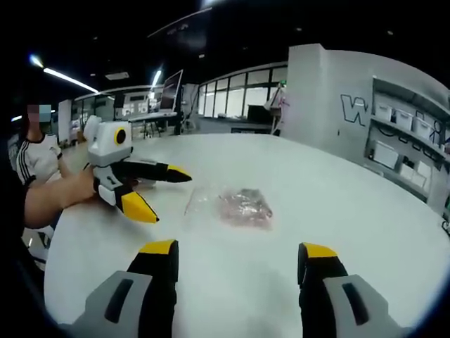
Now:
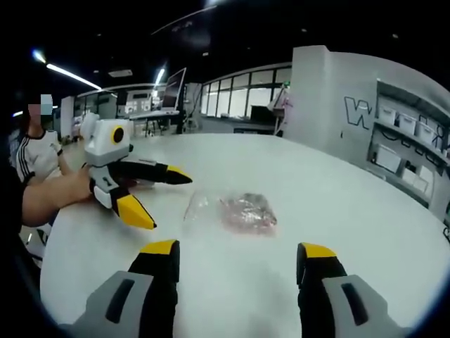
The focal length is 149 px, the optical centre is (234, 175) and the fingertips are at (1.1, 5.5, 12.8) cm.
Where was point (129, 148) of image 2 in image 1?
[130, 149]
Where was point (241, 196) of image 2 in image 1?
[238, 191]
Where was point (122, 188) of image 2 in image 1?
[126, 186]
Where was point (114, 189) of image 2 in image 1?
[118, 187]
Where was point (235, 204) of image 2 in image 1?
[232, 199]
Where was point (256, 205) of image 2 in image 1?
[253, 199]
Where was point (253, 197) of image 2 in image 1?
[250, 192]
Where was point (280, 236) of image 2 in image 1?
[276, 230]
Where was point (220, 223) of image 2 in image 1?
[219, 218]
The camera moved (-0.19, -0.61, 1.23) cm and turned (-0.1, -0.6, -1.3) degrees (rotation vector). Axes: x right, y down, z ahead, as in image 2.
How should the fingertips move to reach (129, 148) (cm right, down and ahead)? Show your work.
In image 1: (130, 149)
Lens distortion: too large to triangulate
Estimated depth: about 20.2 cm
Right of the camera: about -17.7 cm
Down from the camera: about -4.5 cm
From the fingertips = (right, down, depth) - fingertips = (-17.7, -4.5, 20.2) - (1.1, 5.5, 12.8) = (-18.8, -10.0, 7.4) cm
If I closed now, would that point be between the fingertips? no
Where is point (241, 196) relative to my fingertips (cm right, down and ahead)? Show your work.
In image 1: (238, 191)
Lens distortion: small
Corrected for the turn = (238, 191) rotated by (0.1, 0.6, 1.3) degrees = (239, 191)
Parallax in y = 191 - 196 = -5 px, too small to triangulate
Estimated depth: about 24.8 cm
Right of the camera = (x - centre x) * depth / focal length = (241 - 234) * 24.8 / 149 = 1.2 cm
Down from the camera = (y - centre y) * depth / focal length = (196 - 175) * 24.8 / 149 = 3.5 cm
From the fingertips = (right, down, depth) - fingertips = (1.2, 3.5, 24.8) - (1.1, 5.5, 12.8) = (0.1, -2.0, 12.0) cm
If I closed now, would that point be between the fingertips? no
